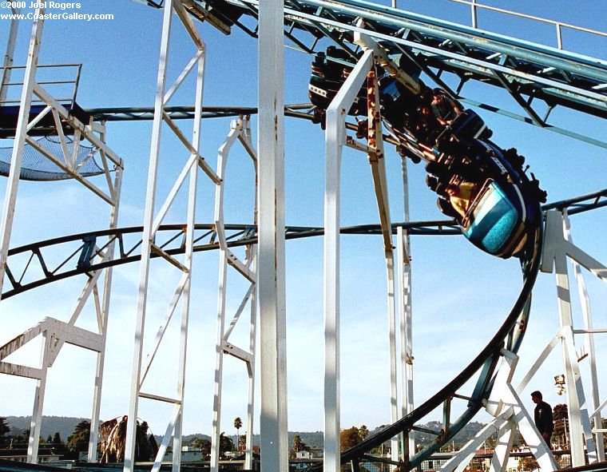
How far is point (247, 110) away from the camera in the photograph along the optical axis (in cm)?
1100

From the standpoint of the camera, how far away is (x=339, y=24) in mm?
7719

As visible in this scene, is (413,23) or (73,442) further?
(73,442)

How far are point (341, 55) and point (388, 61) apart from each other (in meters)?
1.61

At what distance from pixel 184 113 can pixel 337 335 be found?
8716mm

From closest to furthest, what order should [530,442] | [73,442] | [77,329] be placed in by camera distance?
1. [530,442]
2. [77,329]
3. [73,442]

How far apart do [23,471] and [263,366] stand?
94.0 inches

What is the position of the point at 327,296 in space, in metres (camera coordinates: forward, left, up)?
(4.54, -0.17, -0.44)

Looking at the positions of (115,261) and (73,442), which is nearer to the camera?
(115,261)

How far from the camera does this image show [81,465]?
8391 millimetres

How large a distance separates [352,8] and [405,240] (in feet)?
16.4

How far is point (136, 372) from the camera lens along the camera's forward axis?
20.1ft

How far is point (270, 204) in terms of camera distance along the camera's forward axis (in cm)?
320

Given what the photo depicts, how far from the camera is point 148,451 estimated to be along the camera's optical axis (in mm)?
14656

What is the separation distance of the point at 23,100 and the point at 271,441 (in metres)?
5.65

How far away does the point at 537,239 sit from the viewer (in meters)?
7.84

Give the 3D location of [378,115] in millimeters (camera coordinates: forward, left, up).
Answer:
(7016, -839, 1355)

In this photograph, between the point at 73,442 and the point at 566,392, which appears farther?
the point at 73,442

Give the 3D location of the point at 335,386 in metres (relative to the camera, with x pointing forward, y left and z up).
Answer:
(4.29, -0.22, -1.04)

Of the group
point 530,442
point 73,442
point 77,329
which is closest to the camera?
point 530,442

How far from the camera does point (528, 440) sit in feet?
22.0

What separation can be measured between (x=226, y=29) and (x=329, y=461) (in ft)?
22.7

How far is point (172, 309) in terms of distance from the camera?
6.84 m
